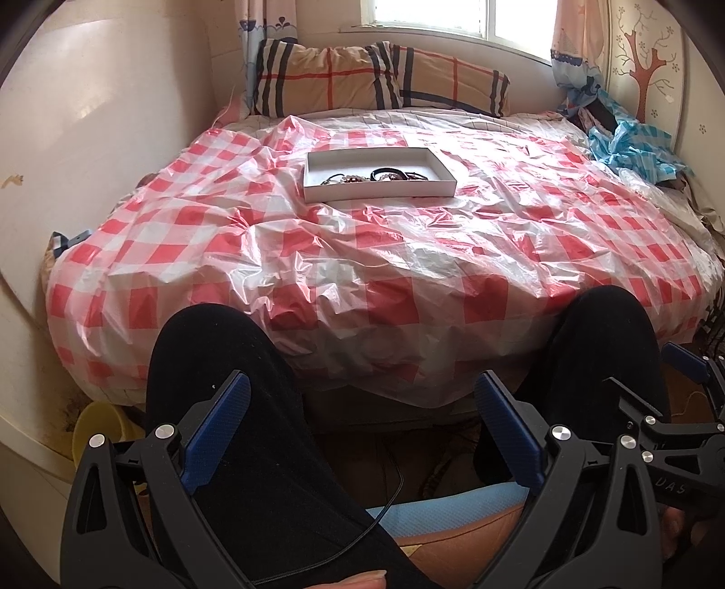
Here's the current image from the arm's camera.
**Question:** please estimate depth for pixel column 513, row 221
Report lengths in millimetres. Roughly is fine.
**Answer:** 427mm

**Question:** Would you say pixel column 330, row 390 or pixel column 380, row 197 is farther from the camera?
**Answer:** Pixel column 380, row 197

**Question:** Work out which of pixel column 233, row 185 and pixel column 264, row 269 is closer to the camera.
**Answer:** Pixel column 264, row 269

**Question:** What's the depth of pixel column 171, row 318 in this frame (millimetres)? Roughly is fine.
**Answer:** 213mm

